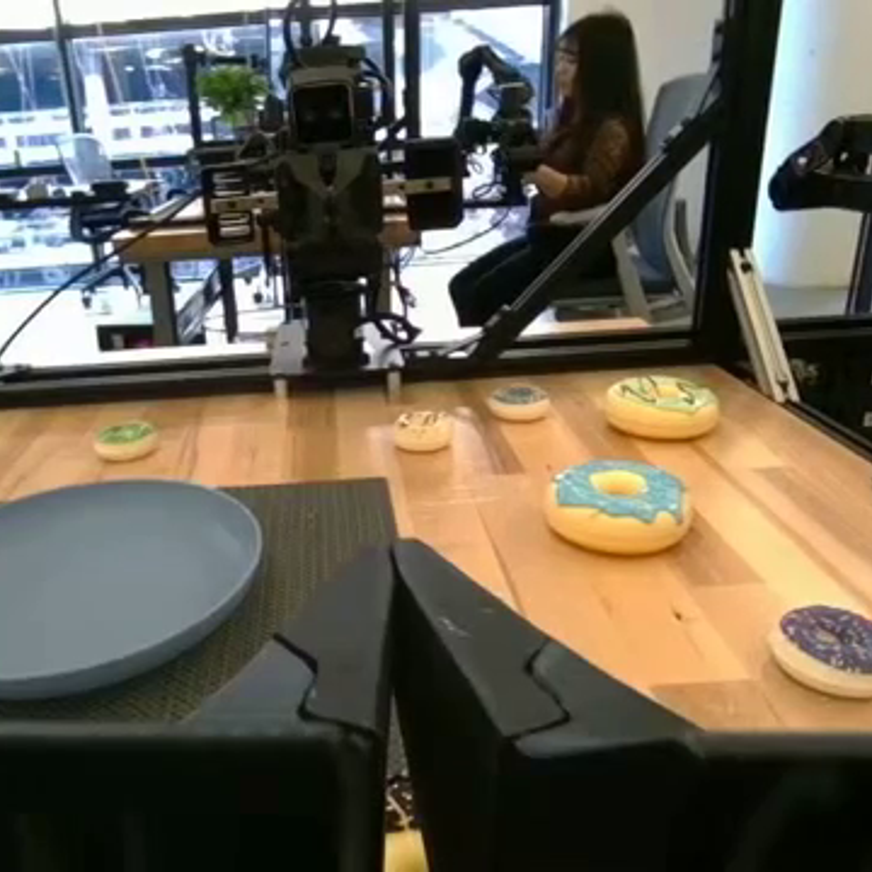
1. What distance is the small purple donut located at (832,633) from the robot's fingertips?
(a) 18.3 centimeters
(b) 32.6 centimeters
b
